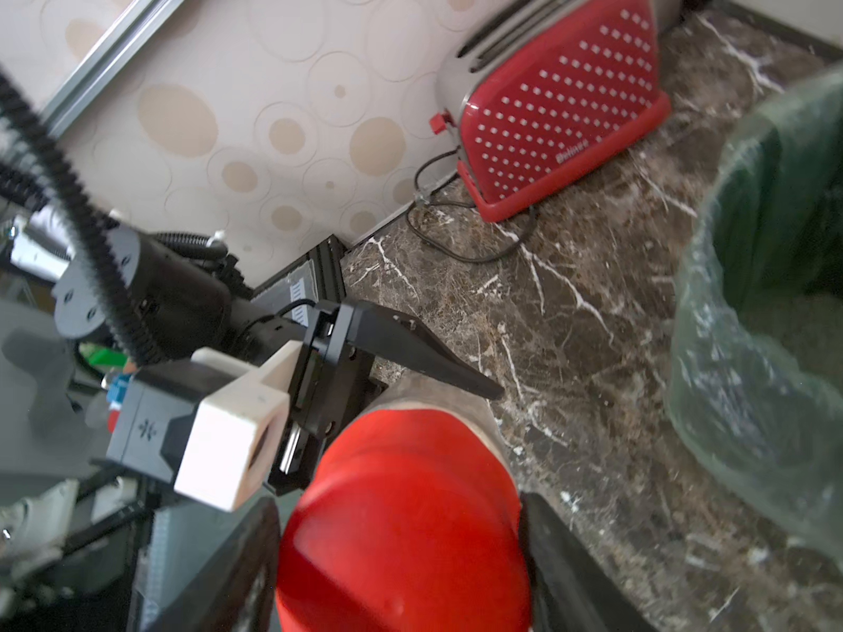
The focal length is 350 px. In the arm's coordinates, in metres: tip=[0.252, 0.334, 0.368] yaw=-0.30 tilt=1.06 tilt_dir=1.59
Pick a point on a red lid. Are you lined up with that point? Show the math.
Red lid: pixel (404, 520)
Where the gripper would land if it went straight down: (401, 515)
Error right in the image ≈ 0.008 m
Error up in the image ≈ -0.001 m
Image right, in the arm's axes = (cos(yaw), sin(yaw)) = (cos(-0.30), sin(-0.30)) = (0.955, -0.296)
Image up, in the arm's axes = (-sin(yaw), cos(yaw)) = (0.296, 0.955)
Move = error right × image right + error up × image up = 0.008 × (0.955, -0.296) + (-0.001) × (0.296, 0.955) = (0.007, -0.003) m
Target = tip + move = (0.252, 0.334) + (0.007, -0.003) = (0.259, 0.331) m
Length of the move = √(0.007² + (-0.003)²) = 0.008 m
Lined up (within 0.02 m)? 0.008 < 0.02, so yes
